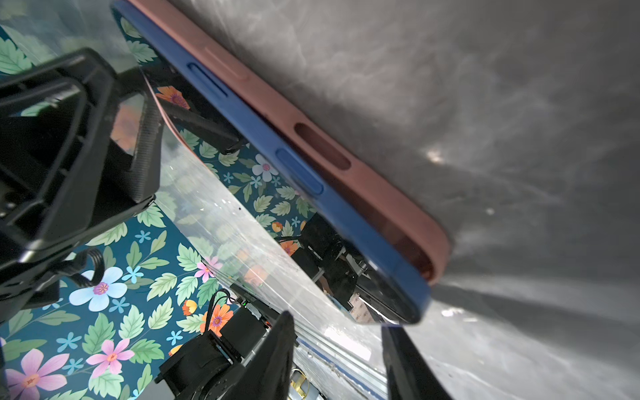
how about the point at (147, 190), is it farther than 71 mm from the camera yes
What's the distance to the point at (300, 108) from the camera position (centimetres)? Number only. 7.3
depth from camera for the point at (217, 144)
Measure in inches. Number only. 3.6
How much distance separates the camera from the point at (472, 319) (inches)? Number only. 3.4
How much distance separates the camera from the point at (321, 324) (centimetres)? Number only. 22.9
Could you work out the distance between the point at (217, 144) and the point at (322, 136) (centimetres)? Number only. 4.8
